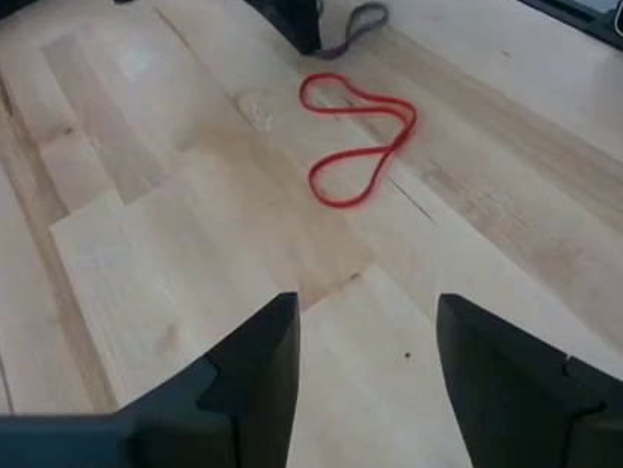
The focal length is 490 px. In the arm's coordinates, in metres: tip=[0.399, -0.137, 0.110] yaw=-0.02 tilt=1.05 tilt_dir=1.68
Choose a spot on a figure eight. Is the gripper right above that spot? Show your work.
Figure eight: pixel (391, 148)
Going straight down, the gripper lands at: (408, 440)
Gap right in the image ≈ 0.007 m (measured in the arm's xy plane; from this camera angle, the point appears left of the landing spot)
Gap up in the image ≈ 0.145 m
Image right, in the arm's axes = (cos(yaw), sin(yaw)) = (cos(-0.02), sin(-0.02)) = (1.000, -0.020)
Image up, in the arm's axes = (-sin(yaw), cos(yaw)) = (0.020, 1.000)
Move = gap right · image right + gap up · image up = 0.007 · (1.000, -0.020) + 0.145 · (0.020, 1.000) = (0.010, 0.145) m
New position = tip + move = (0.399, -0.137) + (0.010, 0.145) = (0.409, 0.008) m
Length of the move = √(0.010² + 0.145²) = 0.145 m
Lined up (within 0.02 m)? 0.145 ≥ 0.02, so no
